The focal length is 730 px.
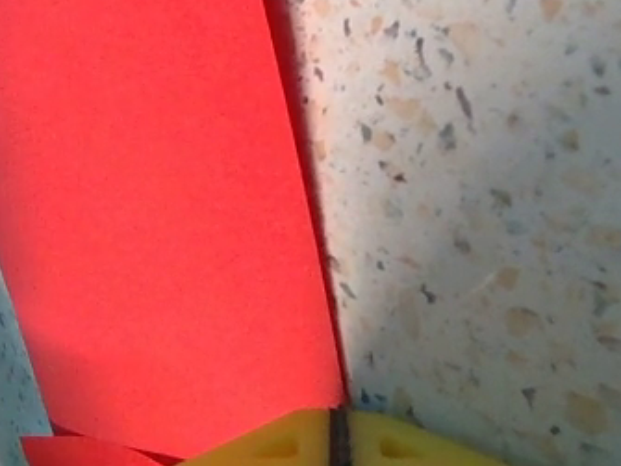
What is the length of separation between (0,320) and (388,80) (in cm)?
15.3

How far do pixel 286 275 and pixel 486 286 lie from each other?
0.027 meters

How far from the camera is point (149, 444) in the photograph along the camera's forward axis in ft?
0.425

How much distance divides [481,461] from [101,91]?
0.071m

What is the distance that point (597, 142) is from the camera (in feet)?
0.202

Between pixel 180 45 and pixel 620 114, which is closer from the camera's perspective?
pixel 620 114

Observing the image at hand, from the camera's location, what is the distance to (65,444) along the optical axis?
15.7 centimetres

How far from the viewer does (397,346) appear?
0.087 m

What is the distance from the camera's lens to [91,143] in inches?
4.39

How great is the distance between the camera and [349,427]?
3.33 inches

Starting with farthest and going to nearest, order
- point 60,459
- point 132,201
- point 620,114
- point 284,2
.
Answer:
point 60,459, point 132,201, point 284,2, point 620,114

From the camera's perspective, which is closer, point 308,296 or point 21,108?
point 308,296

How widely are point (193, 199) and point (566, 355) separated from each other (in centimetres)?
5.2

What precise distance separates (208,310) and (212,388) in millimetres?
13

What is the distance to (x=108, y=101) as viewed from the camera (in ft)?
0.344

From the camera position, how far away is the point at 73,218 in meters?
0.122

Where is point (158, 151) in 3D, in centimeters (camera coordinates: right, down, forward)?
(-2.1, -1.1, 10.0)

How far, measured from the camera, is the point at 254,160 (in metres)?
0.089

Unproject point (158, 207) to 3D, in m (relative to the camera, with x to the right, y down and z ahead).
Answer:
(-0.022, -0.004, 0.104)

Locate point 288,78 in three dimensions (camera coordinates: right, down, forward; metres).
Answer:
(-0.003, -0.019, 0.088)

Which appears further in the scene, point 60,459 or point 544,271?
point 60,459

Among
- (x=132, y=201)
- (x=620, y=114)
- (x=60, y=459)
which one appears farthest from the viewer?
(x=60, y=459)
